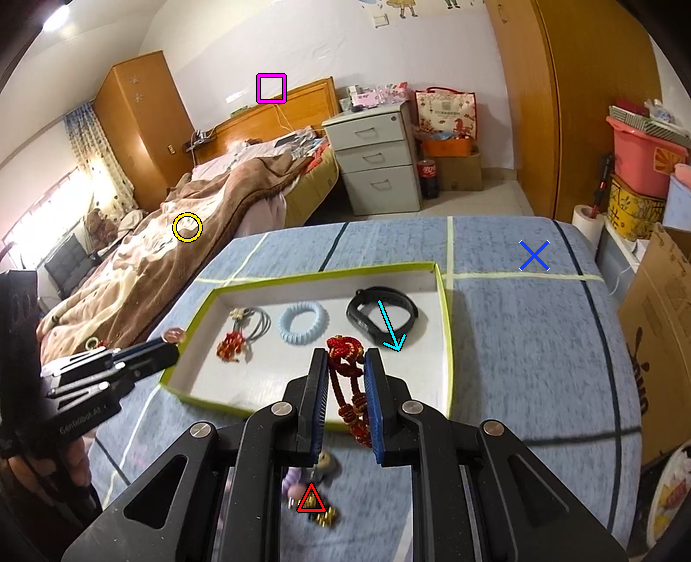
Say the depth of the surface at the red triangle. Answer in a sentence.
I'd estimate 139 millimeters.
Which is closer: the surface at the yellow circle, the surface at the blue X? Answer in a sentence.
The surface at the blue X is the nearer one.
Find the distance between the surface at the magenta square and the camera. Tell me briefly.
1463 millimeters.
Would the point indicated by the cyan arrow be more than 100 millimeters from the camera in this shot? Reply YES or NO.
YES.
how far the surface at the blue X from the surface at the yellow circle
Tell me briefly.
roughly 1151 millimeters
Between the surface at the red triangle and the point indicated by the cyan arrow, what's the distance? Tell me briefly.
About 139 millimeters, straight-line.
